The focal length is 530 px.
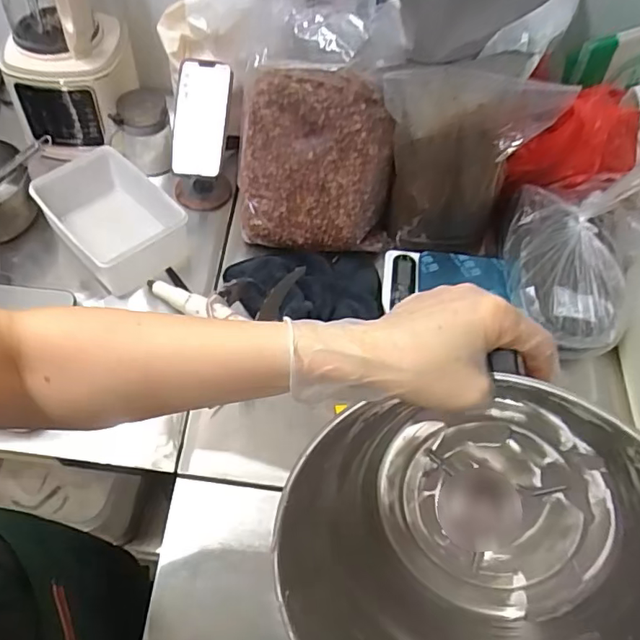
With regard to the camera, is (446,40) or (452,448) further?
(446,40)

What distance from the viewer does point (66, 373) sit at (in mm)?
297

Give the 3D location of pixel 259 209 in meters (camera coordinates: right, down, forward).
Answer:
(-0.093, -0.156, 0.774)

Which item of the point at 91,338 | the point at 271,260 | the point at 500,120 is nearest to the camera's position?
the point at 91,338

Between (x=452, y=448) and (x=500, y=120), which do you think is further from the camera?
(x=500, y=120)

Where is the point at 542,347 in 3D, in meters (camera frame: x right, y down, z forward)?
(0.132, 0.019, 0.338)

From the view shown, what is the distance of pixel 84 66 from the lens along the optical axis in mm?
800

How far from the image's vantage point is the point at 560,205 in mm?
773

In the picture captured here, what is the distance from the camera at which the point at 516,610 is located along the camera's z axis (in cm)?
52.9

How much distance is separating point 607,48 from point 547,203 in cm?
26.0

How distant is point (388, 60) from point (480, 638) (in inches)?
26.33

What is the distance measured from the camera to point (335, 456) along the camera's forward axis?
1.427 feet

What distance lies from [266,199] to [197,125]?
202mm

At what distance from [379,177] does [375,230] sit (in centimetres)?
9.0

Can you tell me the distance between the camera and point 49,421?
0.31 meters

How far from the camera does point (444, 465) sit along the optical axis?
22.37 inches

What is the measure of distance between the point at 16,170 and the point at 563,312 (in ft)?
2.60

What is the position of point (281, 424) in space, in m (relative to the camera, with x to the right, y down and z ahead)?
(-0.052, 0.134, 0.651)

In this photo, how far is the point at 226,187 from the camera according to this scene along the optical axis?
0.91 meters

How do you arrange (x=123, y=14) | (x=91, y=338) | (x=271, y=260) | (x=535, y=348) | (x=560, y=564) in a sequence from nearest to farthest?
(x=91, y=338) → (x=535, y=348) → (x=560, y=564) → (x=271, y=260) → (x=123, y=14)

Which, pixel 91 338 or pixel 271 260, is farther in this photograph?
pixel 271 260

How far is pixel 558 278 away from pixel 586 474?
0.29 meters

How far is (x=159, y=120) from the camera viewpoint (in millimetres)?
818
